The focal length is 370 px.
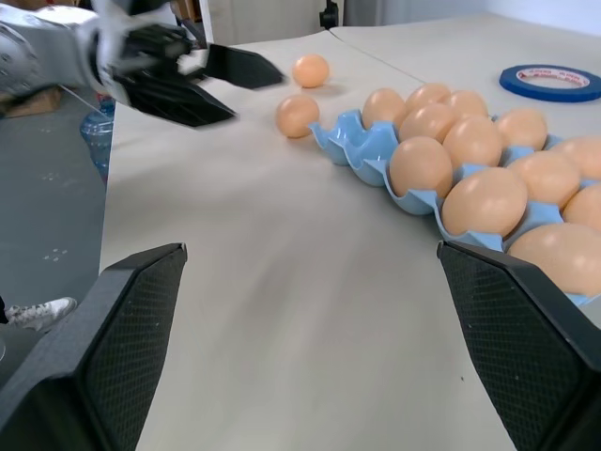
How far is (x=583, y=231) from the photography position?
0.663 ft

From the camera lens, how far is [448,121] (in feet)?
0.962

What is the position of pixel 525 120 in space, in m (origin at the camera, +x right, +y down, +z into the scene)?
(0.178, -0.082, 0.285)

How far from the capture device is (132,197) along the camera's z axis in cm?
32.6

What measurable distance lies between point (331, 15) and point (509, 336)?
112.6cm

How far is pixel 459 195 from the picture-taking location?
235 millimetres

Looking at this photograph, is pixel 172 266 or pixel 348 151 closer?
pixel 172 266

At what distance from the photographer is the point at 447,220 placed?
0.243 m

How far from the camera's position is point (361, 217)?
28.0cm

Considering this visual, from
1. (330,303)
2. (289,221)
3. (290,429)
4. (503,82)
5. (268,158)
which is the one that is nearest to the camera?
(290,429)

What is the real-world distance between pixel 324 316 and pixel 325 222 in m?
0.086

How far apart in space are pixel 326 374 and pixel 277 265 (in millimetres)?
82

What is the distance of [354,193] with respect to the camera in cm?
30.7

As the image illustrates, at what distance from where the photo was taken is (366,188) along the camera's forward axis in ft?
1.022

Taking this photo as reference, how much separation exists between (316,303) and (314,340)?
2.5 centimetres

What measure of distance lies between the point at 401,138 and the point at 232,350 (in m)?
0.223

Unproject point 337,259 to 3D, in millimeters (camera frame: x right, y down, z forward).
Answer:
(27, 22, 244)

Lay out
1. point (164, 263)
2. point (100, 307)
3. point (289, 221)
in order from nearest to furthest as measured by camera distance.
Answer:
point (100, 307)
point (164, 263)
point (289, 221)

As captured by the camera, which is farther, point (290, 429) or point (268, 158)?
point (268, 158)

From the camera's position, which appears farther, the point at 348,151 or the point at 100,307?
the point at 348,151

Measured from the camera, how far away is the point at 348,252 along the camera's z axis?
0.818 ft

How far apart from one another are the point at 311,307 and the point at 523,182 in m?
0.151

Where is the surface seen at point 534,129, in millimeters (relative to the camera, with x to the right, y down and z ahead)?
(183, -75, 282)
